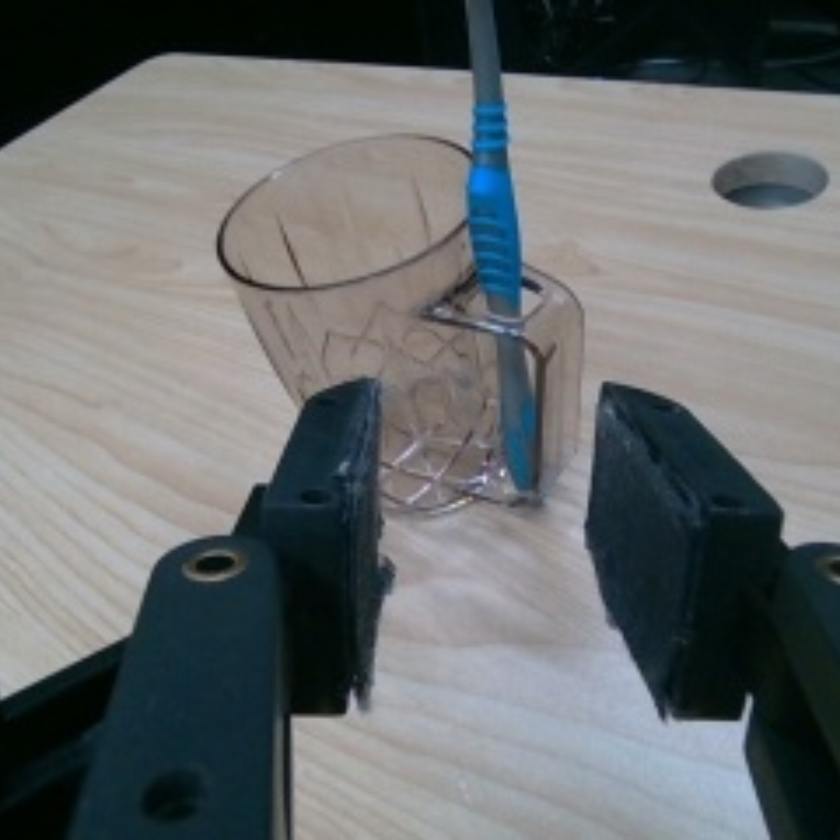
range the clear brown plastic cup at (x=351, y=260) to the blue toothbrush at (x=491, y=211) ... 98 mm
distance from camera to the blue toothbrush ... 179 mm
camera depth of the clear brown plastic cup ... 267 mm
